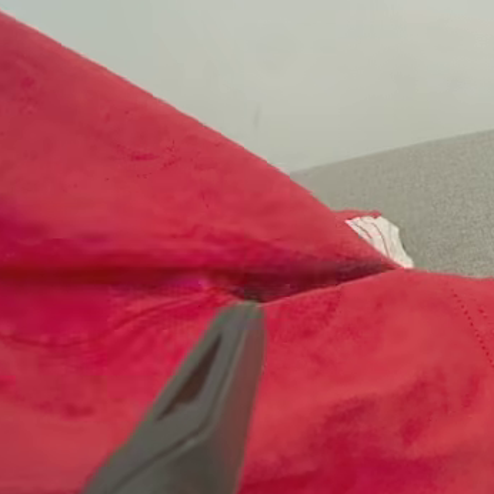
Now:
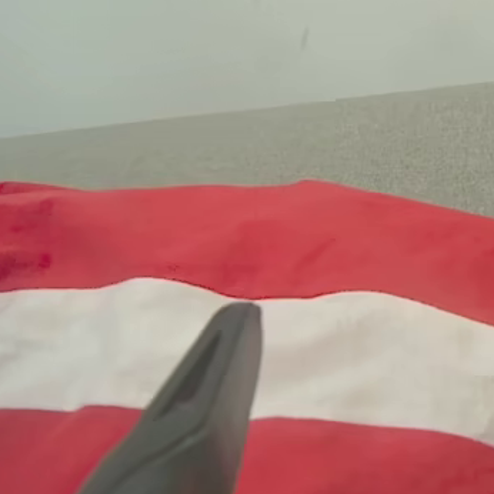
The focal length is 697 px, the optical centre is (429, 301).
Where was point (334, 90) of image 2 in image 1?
[289, 164]
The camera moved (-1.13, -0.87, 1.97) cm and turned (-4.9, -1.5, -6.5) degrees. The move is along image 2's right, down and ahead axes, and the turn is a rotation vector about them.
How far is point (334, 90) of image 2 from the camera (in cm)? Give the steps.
In image 1: (289, 164)
Lens distortion: small
Without the rotation = (289, 164) rotated by (4.9, 1.5, 6.5) degrees = (325, 87)
Parallax in x = 325 - 334 = -9 px, too small to triangulate
Depth ~ 60.9 cm
